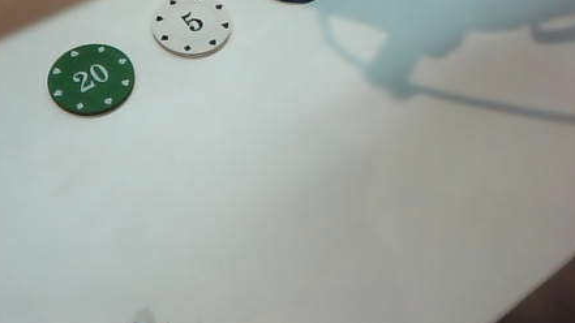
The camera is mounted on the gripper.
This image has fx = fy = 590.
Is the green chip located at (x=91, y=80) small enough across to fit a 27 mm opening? Nope
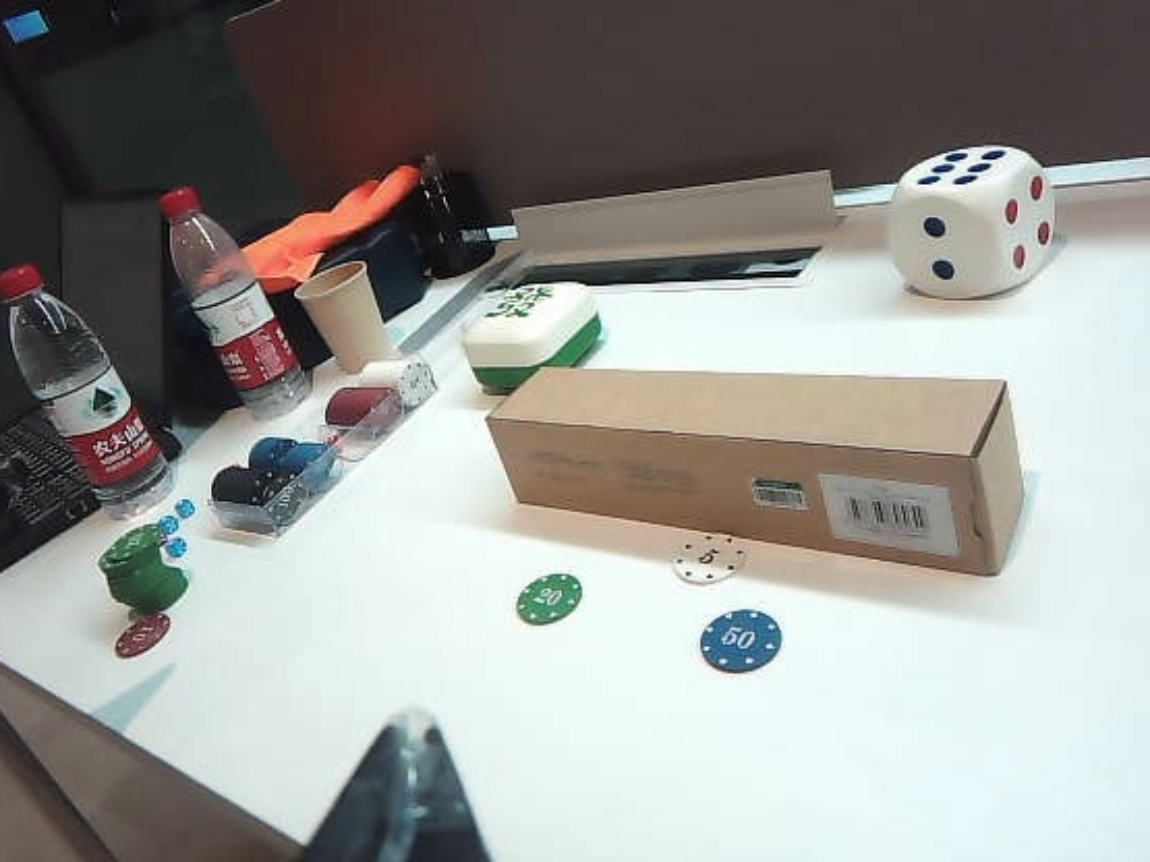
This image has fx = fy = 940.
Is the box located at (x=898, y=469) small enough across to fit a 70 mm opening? Nope
